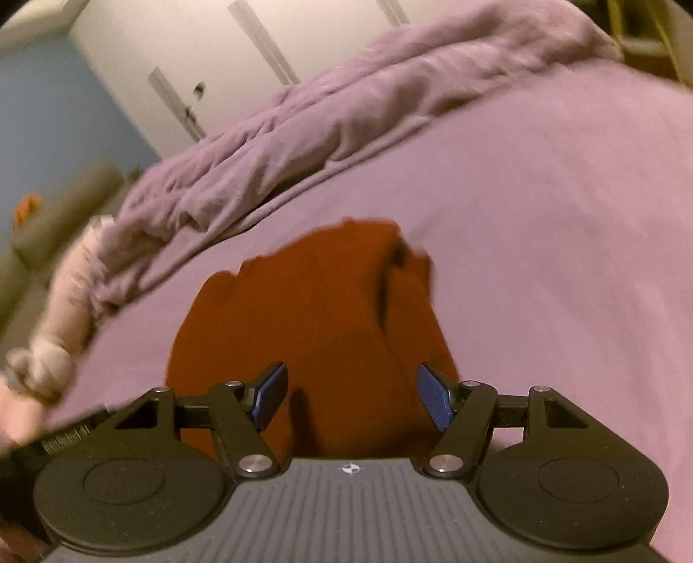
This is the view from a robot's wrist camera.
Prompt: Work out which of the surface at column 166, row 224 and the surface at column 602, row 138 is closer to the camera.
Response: the surface at column 602, row 138

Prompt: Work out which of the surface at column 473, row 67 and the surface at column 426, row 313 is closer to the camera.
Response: the surface at column 426, row 313

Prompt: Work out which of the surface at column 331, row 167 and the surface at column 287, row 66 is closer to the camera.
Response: the surface at column 331, row 167

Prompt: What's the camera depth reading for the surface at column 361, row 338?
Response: 6.3 inches

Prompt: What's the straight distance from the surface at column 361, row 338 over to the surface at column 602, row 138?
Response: 12.1 inches

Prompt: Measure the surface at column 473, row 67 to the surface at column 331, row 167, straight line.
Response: 12.0 inches

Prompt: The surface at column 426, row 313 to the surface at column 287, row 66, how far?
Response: 86.0 inches

